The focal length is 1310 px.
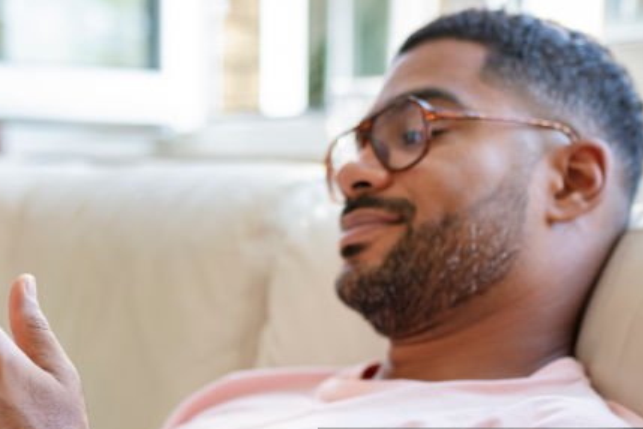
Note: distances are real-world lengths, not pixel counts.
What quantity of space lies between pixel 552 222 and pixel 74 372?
1.86ft

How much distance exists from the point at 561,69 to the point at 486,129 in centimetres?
14

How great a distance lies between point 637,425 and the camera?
3.64 ft

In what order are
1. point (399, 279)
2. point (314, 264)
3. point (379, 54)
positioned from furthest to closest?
point (379, 54), point (314, 264), point (399, 279)

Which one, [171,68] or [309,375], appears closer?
[309,375]

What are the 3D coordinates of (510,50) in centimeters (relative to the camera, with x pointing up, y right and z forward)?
(17, 20, 143)

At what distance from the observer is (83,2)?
2.89m

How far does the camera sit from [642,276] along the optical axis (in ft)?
4.04

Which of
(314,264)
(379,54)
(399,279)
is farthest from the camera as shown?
(379,54)

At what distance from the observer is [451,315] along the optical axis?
1.33 metres

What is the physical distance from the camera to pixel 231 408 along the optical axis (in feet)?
4.58

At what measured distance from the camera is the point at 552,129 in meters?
1.38

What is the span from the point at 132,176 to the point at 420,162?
91 cm

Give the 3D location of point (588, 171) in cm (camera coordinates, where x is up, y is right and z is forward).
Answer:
(4, 27, 137)

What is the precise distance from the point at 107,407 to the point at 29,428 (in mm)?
909

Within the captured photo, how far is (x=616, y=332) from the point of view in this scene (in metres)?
1.23

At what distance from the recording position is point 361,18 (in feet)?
8.99

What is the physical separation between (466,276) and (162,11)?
1.70m

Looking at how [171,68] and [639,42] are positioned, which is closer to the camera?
[639,42]

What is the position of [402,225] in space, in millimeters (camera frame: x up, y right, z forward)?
(-12, 81, 1341)

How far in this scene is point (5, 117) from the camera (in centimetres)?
273

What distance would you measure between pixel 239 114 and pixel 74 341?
1.17 m

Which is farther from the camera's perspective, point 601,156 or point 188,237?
point 188,237
